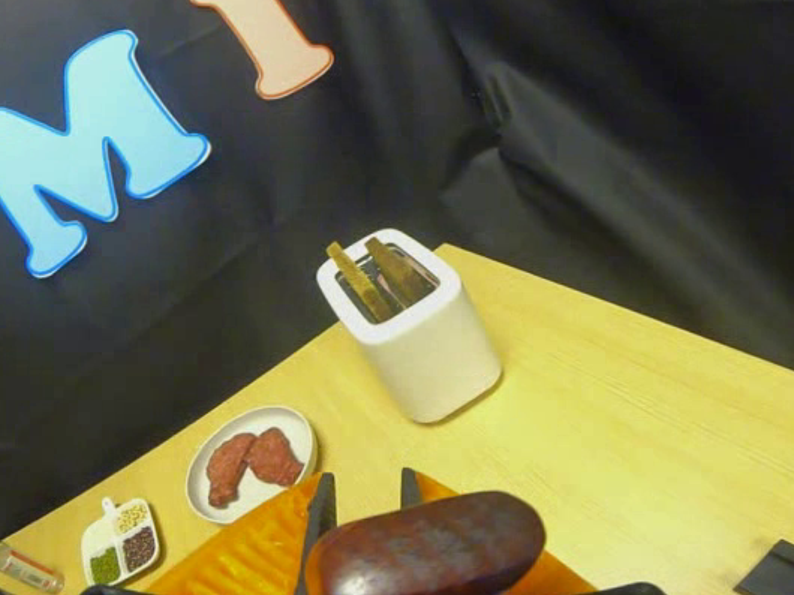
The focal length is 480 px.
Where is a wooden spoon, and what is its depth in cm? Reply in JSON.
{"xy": [426, 570], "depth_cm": 6.4}
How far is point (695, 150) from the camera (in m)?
0.662
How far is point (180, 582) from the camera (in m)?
0.078
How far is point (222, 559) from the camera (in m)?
0.090
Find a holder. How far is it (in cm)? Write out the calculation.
Location: (414, 337)
Opposite edges: (362, 351), (461, 283)
Apparent size = sqrt((461 - 362)^2 + (351 - 283)^2) = 120 px
Real size ≈ 12.3 cm
Depth = focal length * real size / apparent size = 480 * 12.3 / 120 = 49.2 cm
